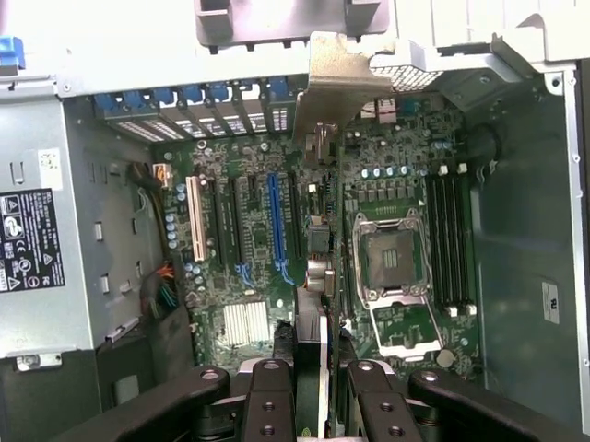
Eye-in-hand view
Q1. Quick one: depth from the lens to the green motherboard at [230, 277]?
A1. About 38.0cm.

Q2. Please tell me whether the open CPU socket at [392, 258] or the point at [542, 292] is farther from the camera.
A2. The open CPU socket at [392, 258].

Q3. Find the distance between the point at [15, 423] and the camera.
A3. About 23.8cm.

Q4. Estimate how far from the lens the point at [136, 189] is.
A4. About 33.4cm.

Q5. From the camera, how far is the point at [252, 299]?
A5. About 38.1cm.

